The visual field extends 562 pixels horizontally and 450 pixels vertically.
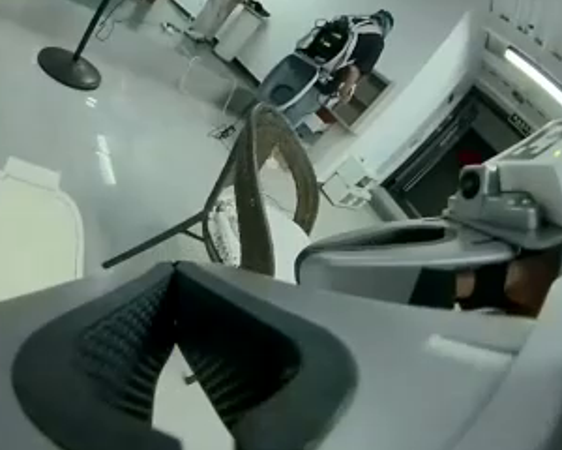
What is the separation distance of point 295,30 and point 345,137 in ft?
4.996

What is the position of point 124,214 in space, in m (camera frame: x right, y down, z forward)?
(-0.589, -0.011, 0.993)

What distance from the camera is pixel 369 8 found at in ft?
8.416

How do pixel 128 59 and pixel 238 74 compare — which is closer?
pixel 128 59

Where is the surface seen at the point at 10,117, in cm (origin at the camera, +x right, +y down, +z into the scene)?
(-102.9, -34.9, 69.8)

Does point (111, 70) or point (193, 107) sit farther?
point (193, 107)

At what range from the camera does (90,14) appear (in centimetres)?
119.1

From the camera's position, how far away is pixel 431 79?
112.04 inches

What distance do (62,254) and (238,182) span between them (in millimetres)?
357

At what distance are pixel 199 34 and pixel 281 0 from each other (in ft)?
4.034

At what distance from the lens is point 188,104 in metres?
2.124

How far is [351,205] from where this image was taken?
144.77 inches

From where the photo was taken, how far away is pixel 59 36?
1.166m

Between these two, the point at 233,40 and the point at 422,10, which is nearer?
the point at 422,10

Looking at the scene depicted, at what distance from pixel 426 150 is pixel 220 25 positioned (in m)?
4.236

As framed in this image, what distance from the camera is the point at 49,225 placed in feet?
1.142

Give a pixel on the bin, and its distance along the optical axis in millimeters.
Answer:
[4,237], 279 millimeters

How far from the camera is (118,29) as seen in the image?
4.607 ft
